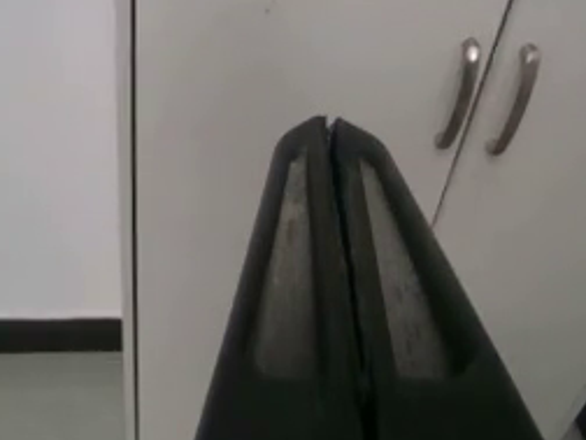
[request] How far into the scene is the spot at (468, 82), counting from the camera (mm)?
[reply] 541 millimetres
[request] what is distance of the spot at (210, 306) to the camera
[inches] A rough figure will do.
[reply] 27 inches
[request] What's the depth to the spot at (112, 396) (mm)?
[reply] 1114 millimetres
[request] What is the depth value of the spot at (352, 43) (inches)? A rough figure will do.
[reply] 20 inches
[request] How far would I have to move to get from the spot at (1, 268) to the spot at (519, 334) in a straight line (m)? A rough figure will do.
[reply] 0.67 metres
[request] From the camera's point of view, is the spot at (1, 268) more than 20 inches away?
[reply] Yes
